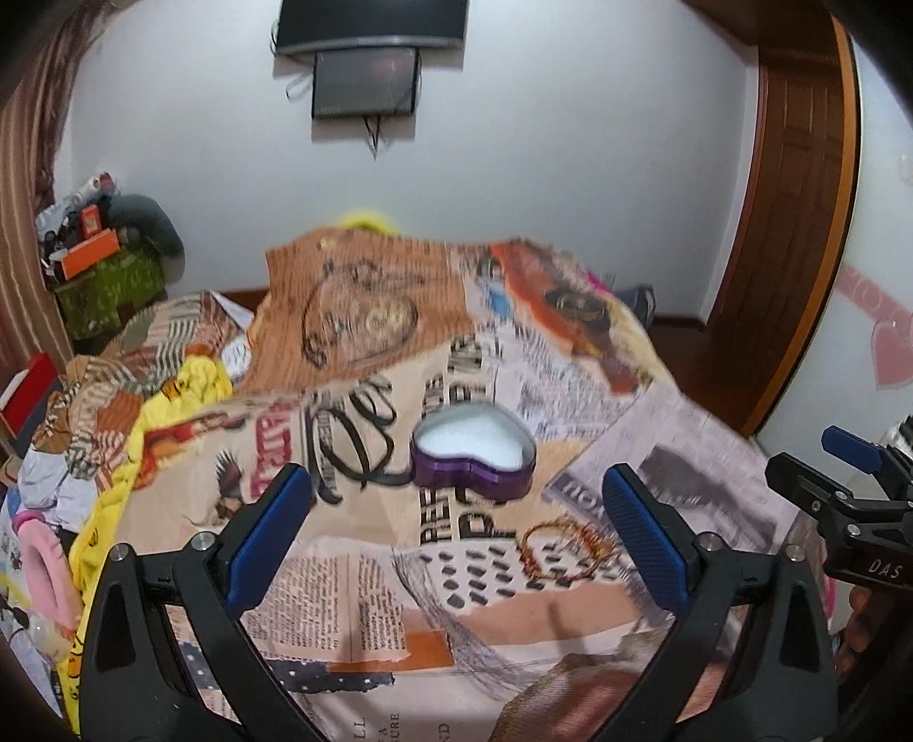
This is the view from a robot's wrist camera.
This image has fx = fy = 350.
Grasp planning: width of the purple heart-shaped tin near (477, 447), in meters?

approximately 0.098 meters

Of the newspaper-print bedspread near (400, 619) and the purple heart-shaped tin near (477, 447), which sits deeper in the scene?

the purple heart-shaped tin

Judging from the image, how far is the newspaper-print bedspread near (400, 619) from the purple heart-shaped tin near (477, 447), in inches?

approximately 6.0 inches

